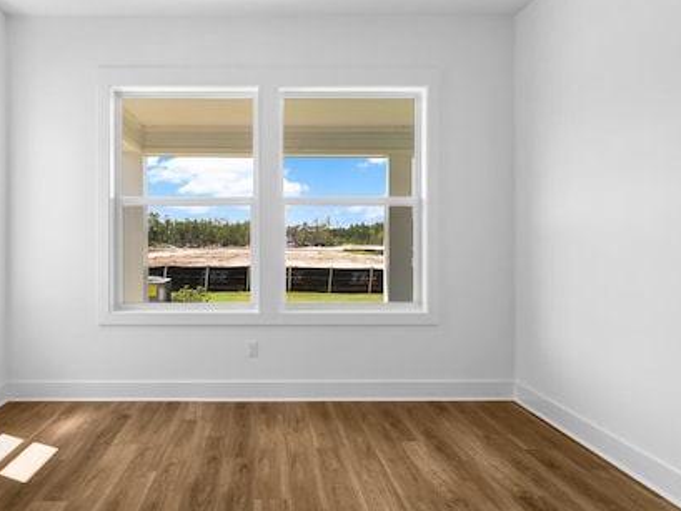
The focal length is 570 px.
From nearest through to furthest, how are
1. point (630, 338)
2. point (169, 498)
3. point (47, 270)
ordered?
point (169, 498) → point (630, 338) → point (47, 270)

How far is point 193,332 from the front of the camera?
398 cm

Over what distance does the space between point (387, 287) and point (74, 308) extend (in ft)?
7.49

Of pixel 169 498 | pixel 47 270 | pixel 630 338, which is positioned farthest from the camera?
pixel 47 270

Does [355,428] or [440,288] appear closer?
[355,428]

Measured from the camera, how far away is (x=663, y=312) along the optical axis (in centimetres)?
281

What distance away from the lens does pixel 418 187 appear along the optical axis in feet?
14.0

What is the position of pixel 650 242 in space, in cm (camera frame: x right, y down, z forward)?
(144, -7, 288)

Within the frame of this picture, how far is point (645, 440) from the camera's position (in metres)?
2.94

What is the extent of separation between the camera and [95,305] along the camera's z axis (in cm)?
388

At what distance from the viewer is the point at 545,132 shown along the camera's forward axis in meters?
3.82

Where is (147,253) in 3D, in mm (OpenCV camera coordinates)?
(-1447, -12, 4121)

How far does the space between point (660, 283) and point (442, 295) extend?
5.16 ft

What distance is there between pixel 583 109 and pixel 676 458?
1.85m

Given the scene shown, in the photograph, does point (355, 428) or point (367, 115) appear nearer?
point (355, 428)

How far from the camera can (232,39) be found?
394 cm

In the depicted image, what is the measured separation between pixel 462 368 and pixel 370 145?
1.75 meters

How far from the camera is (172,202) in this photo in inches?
160

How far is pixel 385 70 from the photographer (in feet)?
13.4

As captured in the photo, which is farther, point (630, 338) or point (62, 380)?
point (62, 380)

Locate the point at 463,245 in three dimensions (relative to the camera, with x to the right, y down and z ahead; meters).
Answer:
(0.86, -0.08, 4.21)

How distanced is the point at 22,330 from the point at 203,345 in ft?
4.24

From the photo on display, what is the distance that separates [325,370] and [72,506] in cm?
205
